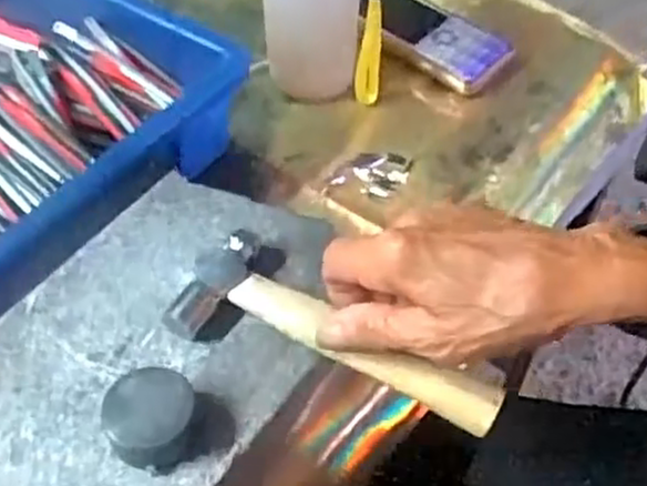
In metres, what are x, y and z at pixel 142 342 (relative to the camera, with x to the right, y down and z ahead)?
(-0.083, 0.046, 0.377)

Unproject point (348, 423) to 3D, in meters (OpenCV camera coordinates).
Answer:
(0.014, 0.100, 0.452)

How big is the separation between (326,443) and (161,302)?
13.0 cm

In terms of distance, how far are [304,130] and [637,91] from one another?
0.801ft

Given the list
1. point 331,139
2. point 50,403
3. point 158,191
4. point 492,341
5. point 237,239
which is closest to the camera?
point 492,341

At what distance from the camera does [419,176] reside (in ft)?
1.729

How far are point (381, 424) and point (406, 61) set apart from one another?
10.38 inches

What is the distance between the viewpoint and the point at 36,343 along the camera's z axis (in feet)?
1.220

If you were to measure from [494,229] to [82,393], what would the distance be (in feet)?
0.625

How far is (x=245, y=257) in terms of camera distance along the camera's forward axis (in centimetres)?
38.7

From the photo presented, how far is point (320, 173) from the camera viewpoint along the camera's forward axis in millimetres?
523

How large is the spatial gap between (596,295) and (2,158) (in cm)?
31.6

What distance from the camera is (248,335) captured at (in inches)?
14.80

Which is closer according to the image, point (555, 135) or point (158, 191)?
point (158, 191)

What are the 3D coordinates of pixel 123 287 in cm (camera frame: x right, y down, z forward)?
(-9.6, 2.2, 39.7)

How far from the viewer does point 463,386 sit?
0.347 m

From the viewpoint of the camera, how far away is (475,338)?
312 millimetres

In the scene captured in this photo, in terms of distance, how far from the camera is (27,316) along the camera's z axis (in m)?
0.380

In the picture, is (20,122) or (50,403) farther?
(20,122)

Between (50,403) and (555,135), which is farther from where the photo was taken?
(555,135)

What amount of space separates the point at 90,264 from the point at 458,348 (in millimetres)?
191

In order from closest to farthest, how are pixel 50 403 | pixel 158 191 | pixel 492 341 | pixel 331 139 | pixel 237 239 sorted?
pixel 492 341
pixel 50 403
pixel 237 239
pixel 158 191
pixel 331 139

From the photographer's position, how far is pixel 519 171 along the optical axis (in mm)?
530
